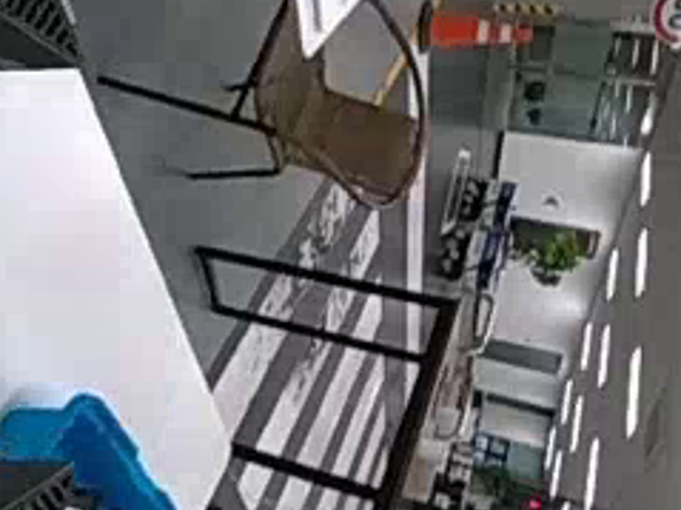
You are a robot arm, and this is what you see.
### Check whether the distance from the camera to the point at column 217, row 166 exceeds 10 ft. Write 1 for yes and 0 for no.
0

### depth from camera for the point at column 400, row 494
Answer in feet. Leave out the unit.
4.9

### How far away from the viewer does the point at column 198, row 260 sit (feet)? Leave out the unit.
7.5

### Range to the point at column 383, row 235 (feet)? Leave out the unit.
16.0

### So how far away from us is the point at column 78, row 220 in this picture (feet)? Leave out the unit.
1.8

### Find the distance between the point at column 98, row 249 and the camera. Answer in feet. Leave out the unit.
1.9

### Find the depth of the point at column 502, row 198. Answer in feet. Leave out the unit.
31.2

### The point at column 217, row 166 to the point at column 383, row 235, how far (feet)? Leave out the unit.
8.9

